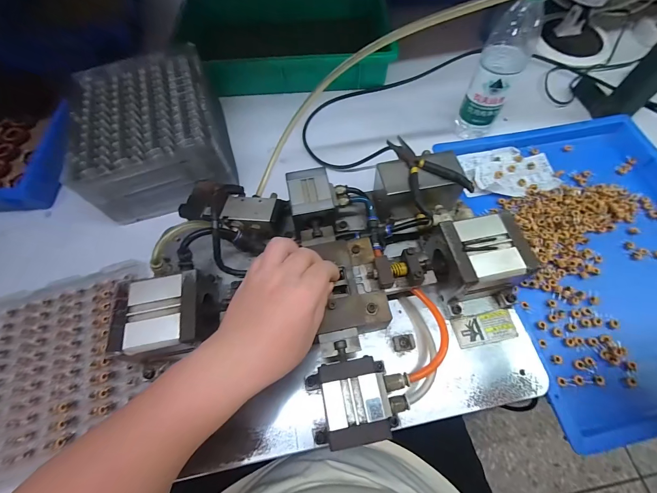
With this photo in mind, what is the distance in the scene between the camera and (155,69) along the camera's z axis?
1.590 ft

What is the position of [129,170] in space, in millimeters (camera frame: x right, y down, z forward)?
(-267, -101, 395)

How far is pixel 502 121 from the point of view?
0.55 metres

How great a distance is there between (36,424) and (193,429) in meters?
0.27

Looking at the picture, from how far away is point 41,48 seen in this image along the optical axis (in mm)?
901

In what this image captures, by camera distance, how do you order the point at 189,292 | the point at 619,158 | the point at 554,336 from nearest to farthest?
1. the point at 189,292
2. the point at 554,336
3. the point at 619,158

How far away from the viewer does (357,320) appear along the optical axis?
0.31 metres

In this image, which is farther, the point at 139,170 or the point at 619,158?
the point at 619,158

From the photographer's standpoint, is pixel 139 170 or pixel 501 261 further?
pixel 139 170

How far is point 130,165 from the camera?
398 mm

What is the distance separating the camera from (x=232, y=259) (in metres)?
0.40

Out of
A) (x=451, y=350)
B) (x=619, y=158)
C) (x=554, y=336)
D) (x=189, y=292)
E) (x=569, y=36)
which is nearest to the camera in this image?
(x=189, y=292)

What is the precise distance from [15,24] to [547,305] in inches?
56.51

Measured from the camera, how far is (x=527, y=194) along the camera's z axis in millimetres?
469

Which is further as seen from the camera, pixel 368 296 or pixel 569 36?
pixel 569 36

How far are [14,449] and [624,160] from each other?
3.009 feet

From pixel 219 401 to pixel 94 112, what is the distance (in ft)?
1.59

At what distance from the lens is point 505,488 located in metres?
0.86

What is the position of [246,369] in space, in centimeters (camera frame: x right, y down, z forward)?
(-6.1, 9.2, 22.0)

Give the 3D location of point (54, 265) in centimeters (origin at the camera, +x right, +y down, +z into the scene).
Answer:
(-50.2, 3.5, 53.9)

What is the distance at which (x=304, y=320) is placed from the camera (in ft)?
0.81

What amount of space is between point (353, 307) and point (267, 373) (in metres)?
0.12

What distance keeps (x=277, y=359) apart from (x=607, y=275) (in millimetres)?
457
